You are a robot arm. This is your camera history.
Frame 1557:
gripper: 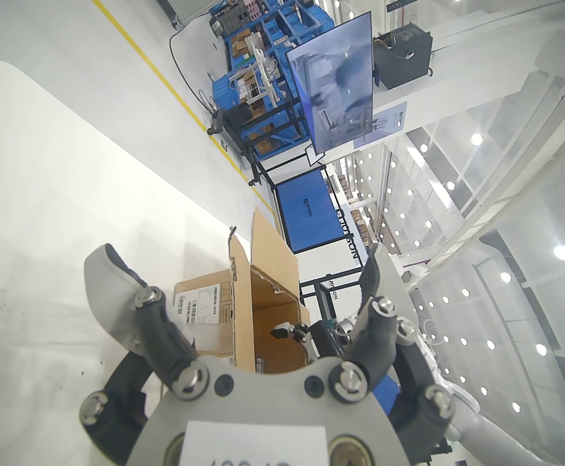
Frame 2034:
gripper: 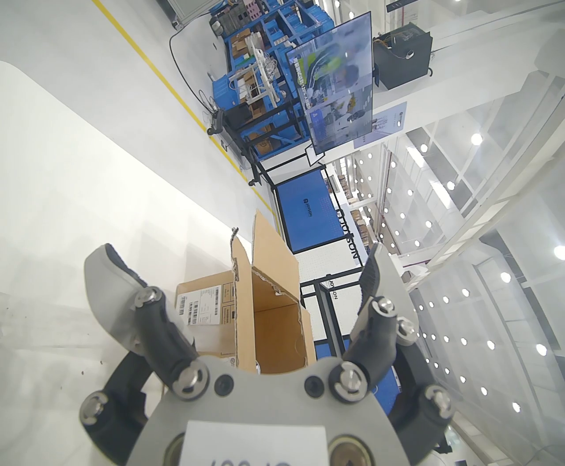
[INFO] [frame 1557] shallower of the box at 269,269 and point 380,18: box at 269,269
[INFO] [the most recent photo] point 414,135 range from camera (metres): 4.65
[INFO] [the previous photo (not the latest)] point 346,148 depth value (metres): 3.55
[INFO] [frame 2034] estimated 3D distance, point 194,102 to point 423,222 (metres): 5.95
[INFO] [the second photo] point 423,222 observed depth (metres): 5.46
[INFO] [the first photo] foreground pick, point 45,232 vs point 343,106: point 45,232
